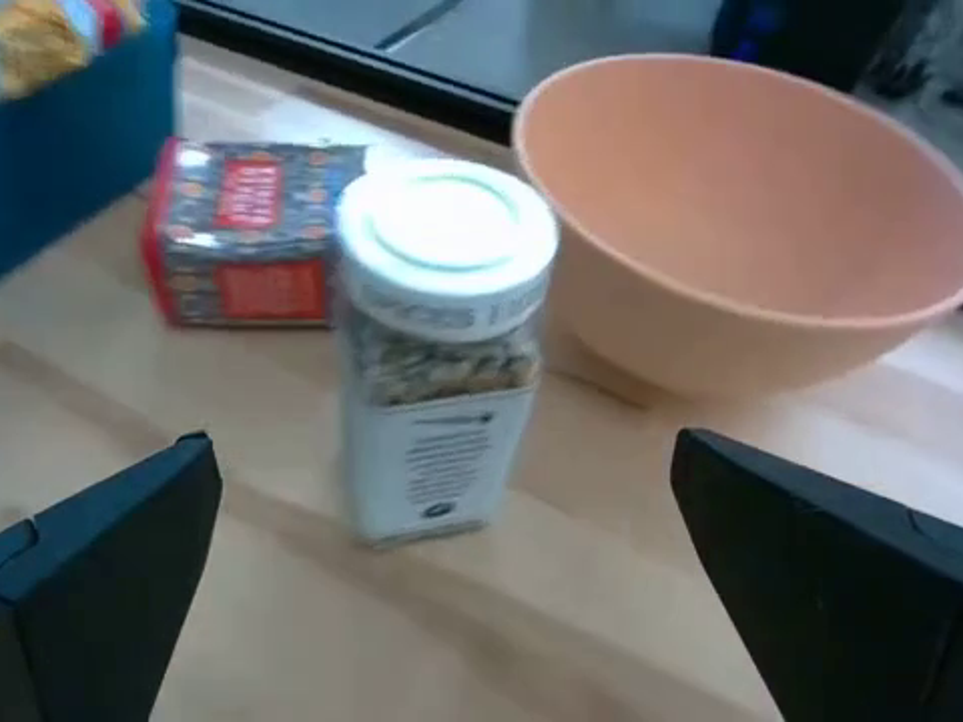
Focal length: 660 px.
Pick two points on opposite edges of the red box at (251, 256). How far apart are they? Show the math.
Actual size: about 7.2 cm
Endpoints: (250, 325), (255, 143)
Apparent size = sqrt((255 - 250)^2 + (325 - 143)^2) = 182 px
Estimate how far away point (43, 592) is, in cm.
6.2
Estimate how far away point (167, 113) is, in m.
0.301
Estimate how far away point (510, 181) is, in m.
0.142
